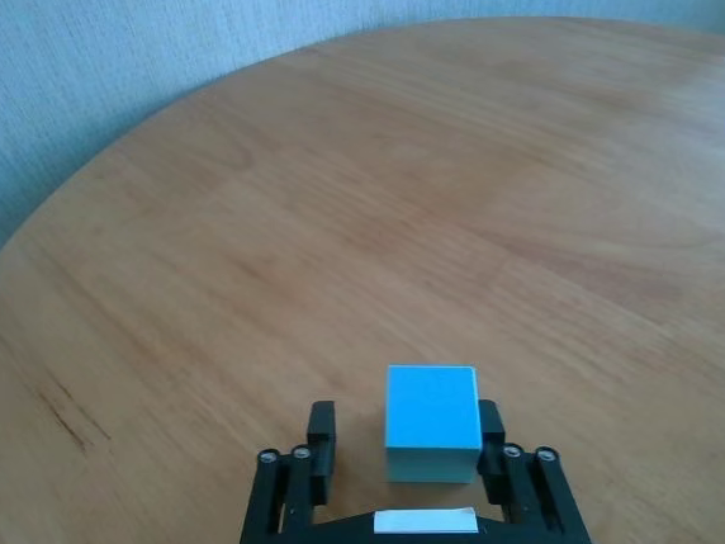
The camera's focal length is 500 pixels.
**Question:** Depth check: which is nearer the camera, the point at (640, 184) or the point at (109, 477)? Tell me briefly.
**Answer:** I'd say the point at (109, 477).

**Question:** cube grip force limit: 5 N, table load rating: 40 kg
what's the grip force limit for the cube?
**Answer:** 5 N

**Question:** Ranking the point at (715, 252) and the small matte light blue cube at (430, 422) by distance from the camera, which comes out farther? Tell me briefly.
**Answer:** Farther: the point at (715, 252)

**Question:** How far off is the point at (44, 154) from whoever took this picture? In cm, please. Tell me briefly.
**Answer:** Roughly 36.5 centimetres from the viewpoint.

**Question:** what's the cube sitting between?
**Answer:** the two black gripper fingers

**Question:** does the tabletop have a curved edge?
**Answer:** Yes, the tabletop's edge is curved.

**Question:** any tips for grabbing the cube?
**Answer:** Center the jaws on it and close them evenly on two opposite flat sides.

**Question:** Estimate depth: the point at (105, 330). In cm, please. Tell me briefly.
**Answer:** The point at (105, 330) sits about 23.3 centimetres away.

